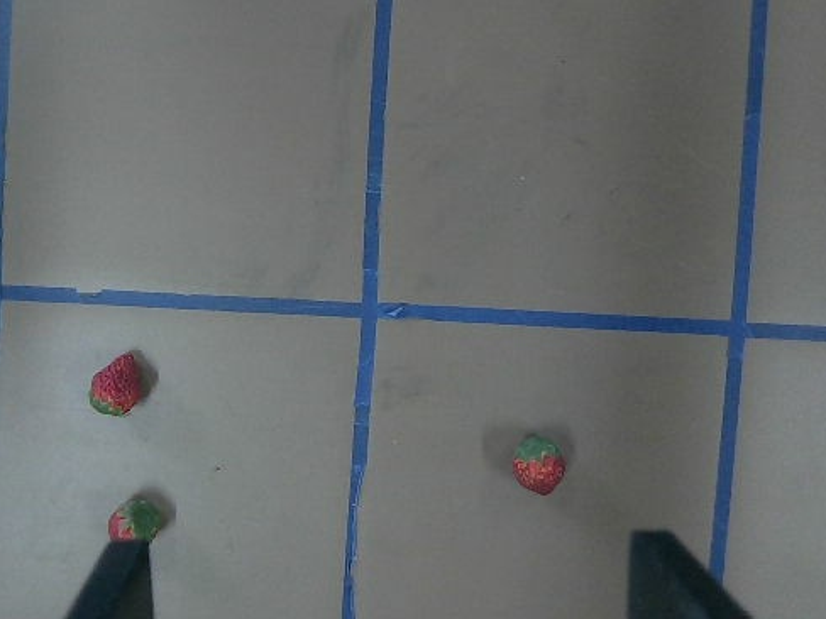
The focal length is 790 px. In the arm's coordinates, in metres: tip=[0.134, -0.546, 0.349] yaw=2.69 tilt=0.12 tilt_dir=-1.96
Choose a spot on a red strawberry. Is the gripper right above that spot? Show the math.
Red strawberry: at (539, 459)
Going straight down, the gripper lands at: (356, 368)
Offset right in the image ≈ 0.110 m
Offset up in the image ≈ -0.055 m
Image right, in the arm's axes = (cos(yaw), sin(yaw)) = (cos(2.69), sin(2.69)) = (-0.900, 0.436)
Image up, in the arm's axes = (-sin(yaw), cos(yaw)) = (-0.436, -0.900)
Move = offset right · image right + offset up · image up = 0.110 · (-0.900, 0.436) + (-0.055) · (-0.436, -0.900) = (-0.075, 0.097) m
Goal = tip + move = (0.134, -0.546) + (-0.075, 0.097) = (0.059, -0.449) m
Distance to move = √((-0.075)² + 0.097²) = 0.123 m
Lined up (within 0.02 m)? 0.123 ≥ 0.02, so no
